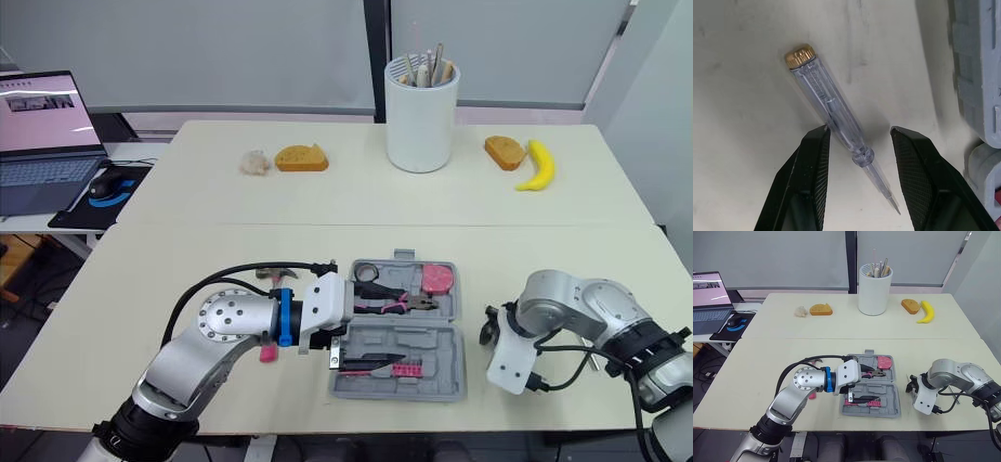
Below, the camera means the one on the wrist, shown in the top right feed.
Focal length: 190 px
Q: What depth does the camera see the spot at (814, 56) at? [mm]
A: Its depth is about 80 millimeters.
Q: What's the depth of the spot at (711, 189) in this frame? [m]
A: Looks like 0.104 meters.
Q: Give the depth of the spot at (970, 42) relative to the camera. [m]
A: Maybe 0.072 meters.
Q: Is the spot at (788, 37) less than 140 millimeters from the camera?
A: Yes.
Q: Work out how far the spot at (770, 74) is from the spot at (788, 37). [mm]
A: Roughly 17 millimeters in a straight line.
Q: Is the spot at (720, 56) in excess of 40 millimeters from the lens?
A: Yes.
